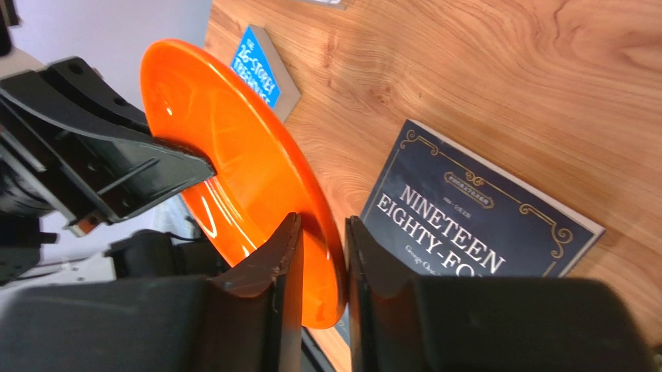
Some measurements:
Operator: depth from camera for the plate at pixel (225, 148)
(in cm)
Robot: 17.6
Operator: Can you measure pixel (109, 73) to the plate at pixel (225, 148)? (in cm)
Robot: 53.9
Operator: How far is pixel (124, 328) from me, looking through this camera? (in cm)
Robot: 3.2
Operator: Given pixel (635, 148) and pixel (109, 73), return the one closer to the camera.
Robot: pixel (635, 148)
Operator: is pixel (642, 28) further away than 40 centimeters from cam
True or false?
Robot: False
Operator: I'd like the distance from the camera to pixel (277, 343). (in cm)
Robot: 7.7
